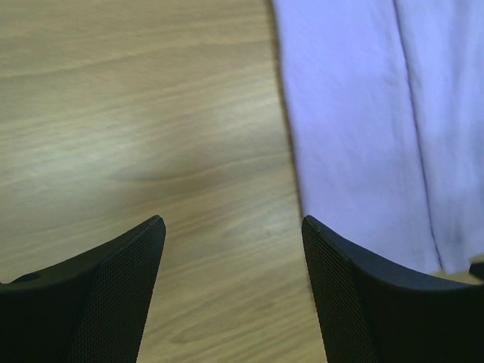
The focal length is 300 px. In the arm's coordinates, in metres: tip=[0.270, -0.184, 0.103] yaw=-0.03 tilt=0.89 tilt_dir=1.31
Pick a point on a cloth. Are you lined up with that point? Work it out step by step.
Cloth: pixel (383, 81)
Spot straight below the gripper: (206, 207)
Gap right in the image ≈ 0.162 m
Gap up in the image ≈ 0.111 m
Image right, in the arm's axes = (cos(yaw), sin(yaw)) = (cos(-0.03), sin(-0.03)) = (1.000, -0.030)
Image up, in the arm's axes = (-sin(yaw), cos(yaw)) = (0.030, 1.000)
Move = gap right × image right + gap up × image up = 0.162 × (1.000, -0.030) + 0.111 × (0.030, 1.000) = (0.165, 0.106) m
Target = tip + move = (0.270, -0.184) + (0.165, 0.106) = (0.435, -0.078) m
Distance to move = √(0.165² + 0.106²) = 0.196 m
Lined up (within 0.02 m)? 0.196 ≥ 0.02, so no
